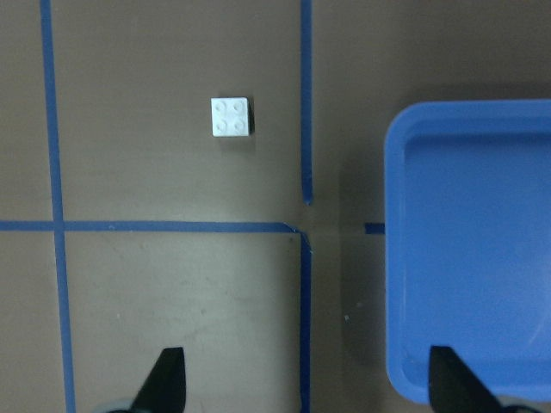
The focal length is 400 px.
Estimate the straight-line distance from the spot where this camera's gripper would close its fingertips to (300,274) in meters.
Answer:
0.230

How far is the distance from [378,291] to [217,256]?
0.528ft

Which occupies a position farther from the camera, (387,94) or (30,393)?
(30,393)

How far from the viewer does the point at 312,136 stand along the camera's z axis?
37.4cm

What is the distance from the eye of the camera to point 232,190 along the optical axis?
38.2 cm

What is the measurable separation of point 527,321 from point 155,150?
1.302 ft

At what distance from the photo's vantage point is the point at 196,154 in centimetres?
37.9

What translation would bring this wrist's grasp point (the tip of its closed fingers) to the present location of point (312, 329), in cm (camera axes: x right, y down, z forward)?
(2.3, 6.4, 23.7)

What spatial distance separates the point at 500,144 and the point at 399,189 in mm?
112

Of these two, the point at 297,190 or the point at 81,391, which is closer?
the point at 297,190

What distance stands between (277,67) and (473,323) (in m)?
0.310

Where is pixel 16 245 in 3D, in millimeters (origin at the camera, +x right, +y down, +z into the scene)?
(-257, 37, 392)

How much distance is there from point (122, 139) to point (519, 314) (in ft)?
1.373

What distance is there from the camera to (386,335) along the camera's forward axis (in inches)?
14.27

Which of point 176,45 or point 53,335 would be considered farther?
point 53,335

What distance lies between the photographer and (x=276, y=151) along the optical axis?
377 mm

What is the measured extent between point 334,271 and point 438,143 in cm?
15.5

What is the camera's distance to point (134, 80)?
1.218ft

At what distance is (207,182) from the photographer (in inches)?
15.03

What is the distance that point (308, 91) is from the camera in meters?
0.369

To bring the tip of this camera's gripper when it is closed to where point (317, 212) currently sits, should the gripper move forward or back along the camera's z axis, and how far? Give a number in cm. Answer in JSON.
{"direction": "forward", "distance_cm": 22.2}

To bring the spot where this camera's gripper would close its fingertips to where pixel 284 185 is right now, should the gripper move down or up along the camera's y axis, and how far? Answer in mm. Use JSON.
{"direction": "up", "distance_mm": 79}

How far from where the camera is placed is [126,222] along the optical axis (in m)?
0.388

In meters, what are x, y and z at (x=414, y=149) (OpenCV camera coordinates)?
(0.127, -0.055, 0.370)

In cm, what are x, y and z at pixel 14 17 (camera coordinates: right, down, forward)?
(-24.3, -17.6, 36.6)
